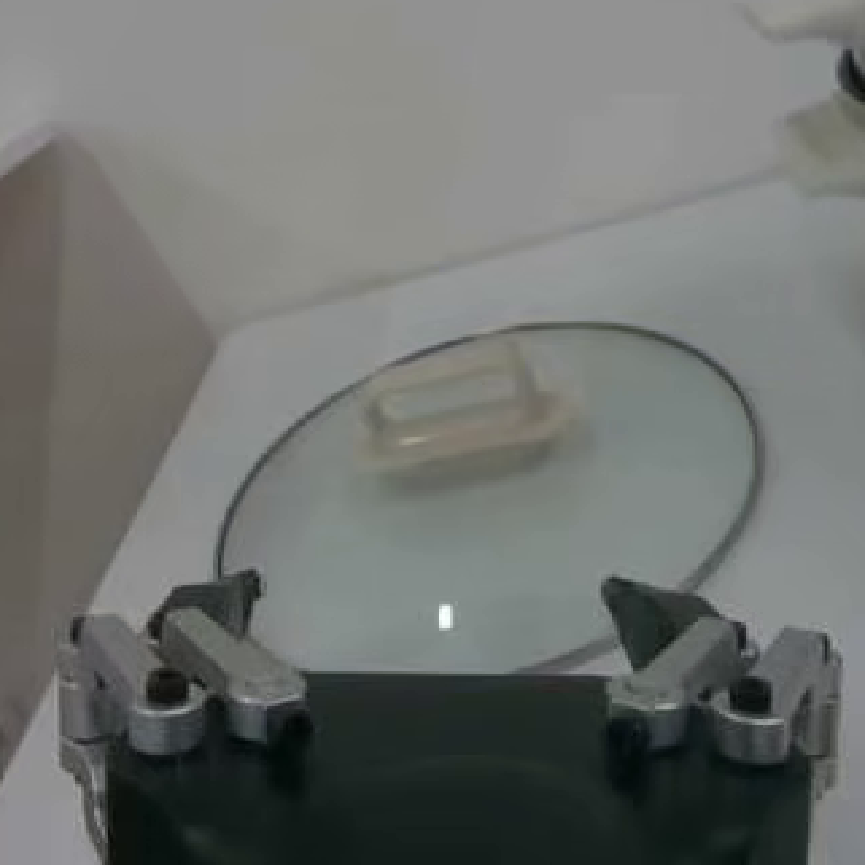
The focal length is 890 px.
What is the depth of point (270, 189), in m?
0.682
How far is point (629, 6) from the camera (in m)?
0.594
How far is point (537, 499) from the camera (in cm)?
43.1
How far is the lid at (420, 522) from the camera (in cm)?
44.4
